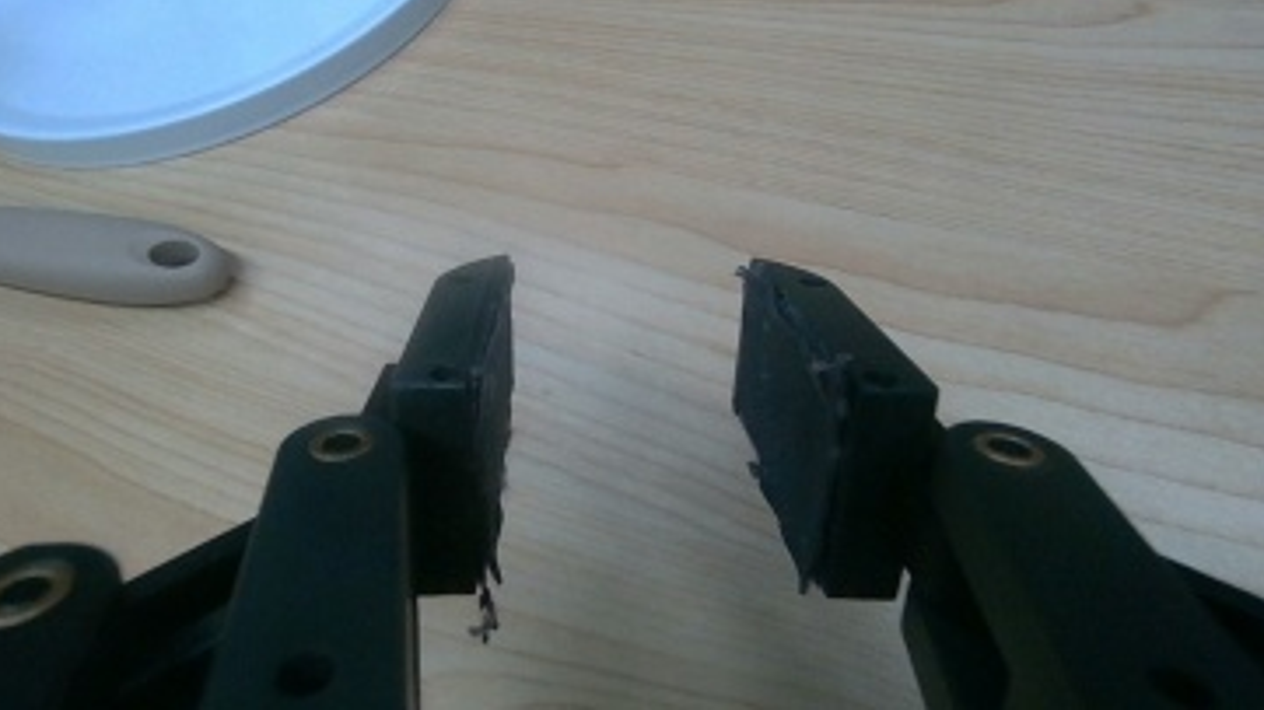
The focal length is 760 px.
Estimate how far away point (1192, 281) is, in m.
0.16
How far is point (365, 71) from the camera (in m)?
0.24
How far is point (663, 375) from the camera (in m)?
0.17
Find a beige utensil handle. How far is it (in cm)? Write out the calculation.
Pixel: (64, 253)
Endpoints: (15, 286), (27, 206)
Size in the image = √((27 - 15)² + (286 - 206)²) = 81 px
Actual size ≈ 2.2 cm
Depth = focal length × actual size / size in the image = 760 × 2.2 / 81 = 20.6 cm
